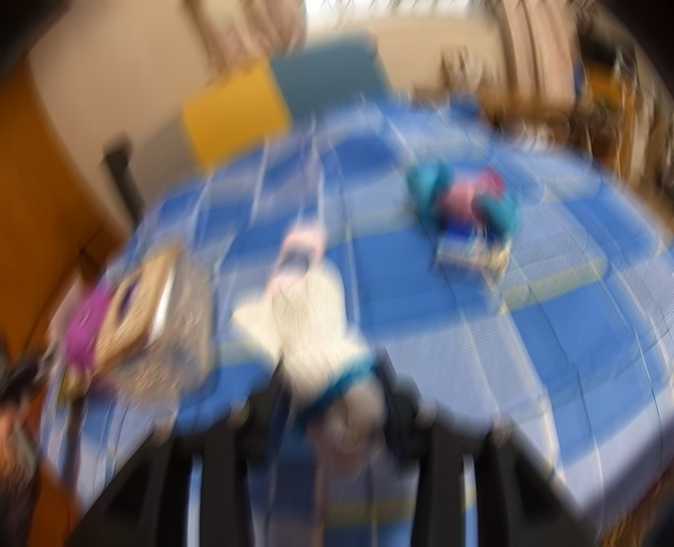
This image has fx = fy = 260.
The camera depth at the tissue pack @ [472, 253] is 222 millimetres.
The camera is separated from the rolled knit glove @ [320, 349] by 102 millimetres.
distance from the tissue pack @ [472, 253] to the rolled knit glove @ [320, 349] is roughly 196 millimetres
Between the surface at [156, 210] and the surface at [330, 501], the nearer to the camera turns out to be the surface at [330, 501].
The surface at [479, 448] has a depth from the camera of 61 millimetres.
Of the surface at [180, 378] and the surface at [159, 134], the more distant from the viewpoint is the surface at [159, 134].
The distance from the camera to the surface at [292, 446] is 180 millimetres.
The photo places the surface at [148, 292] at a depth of 212 millimetres.
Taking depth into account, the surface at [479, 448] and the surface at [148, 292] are 278 millimetres apart.
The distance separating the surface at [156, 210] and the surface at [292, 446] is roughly 830 millimetres.
